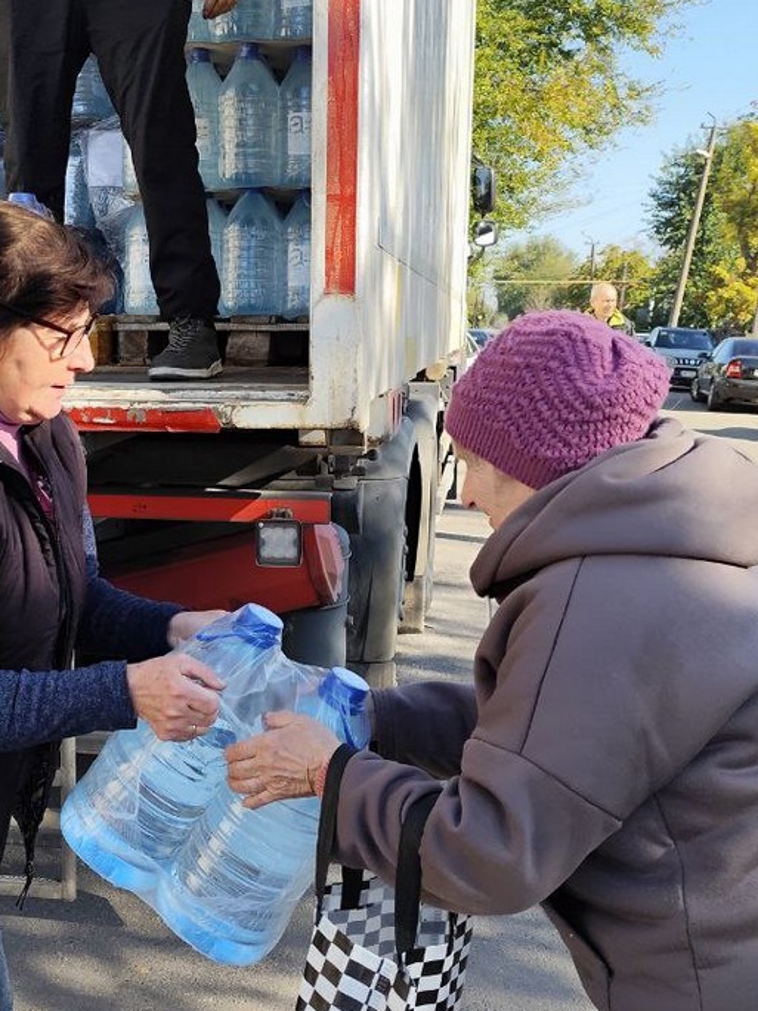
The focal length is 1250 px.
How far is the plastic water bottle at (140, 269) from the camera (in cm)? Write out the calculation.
Endpoints: (140, 207), (140, 316)
True size ≈ 36.6 cm
Apparent size = 316 - 207 = 109 px
Distance from the camera = focal length * true size / apparent size = 1250 * 36.6 / 109 = 419.7 cm
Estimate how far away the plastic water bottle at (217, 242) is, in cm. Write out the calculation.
Endpoints: (209, 197), (221, 309)
True size ≈ 38.2 cm
Apparent size = sqrt((221 - 209)^2 + (309 - 197)^2) = 113 px
Distance from the camera = focal length * true size / apparent size = 1250 * 38.2 / 113 = 422.6 cm
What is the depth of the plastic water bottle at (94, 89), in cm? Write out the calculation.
Endpoints: (89, 57), (88, 126)
True size ≈ 26.2 cm
Apparent size = sqrt((89 - 88)^2 + (126 - 57)^2) = 69 px
Distance from the camera = focal length * true size / apparent size = 1250 * 26.2 / 69 = 474.6 cm
